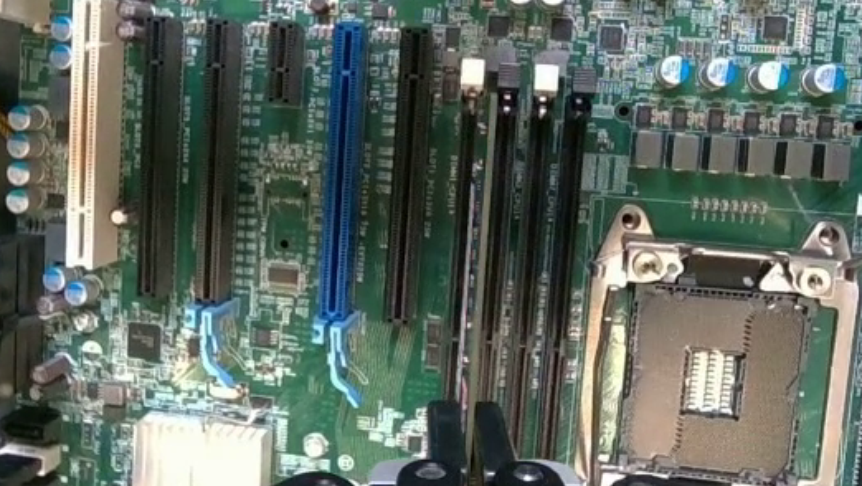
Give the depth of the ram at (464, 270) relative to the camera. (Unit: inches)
8.0in
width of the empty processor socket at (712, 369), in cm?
4.8cm
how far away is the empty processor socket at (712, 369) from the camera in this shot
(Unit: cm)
19.6cm
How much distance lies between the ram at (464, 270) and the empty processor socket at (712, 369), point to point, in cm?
8.1cm
